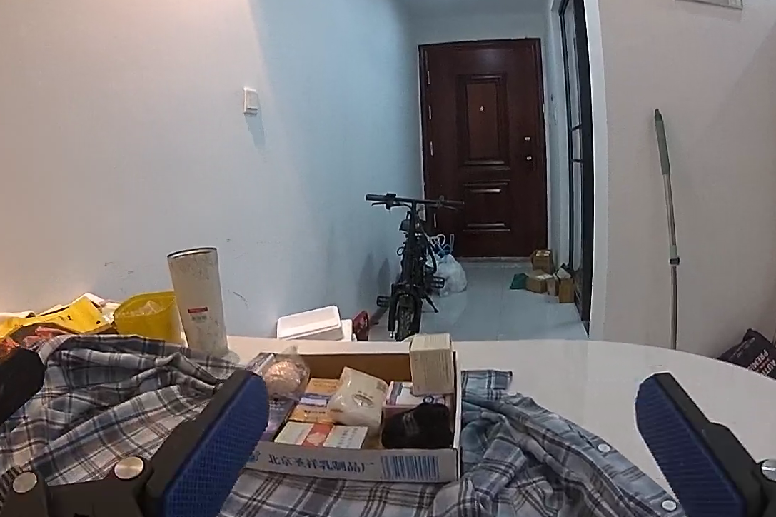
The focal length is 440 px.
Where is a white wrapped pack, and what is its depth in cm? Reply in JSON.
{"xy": [361, 393], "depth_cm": 43.1}
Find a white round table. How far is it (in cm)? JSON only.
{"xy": [701, 378], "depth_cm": 48.3}
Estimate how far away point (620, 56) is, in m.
1.406
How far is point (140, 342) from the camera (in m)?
0.493
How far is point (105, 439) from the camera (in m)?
0.347
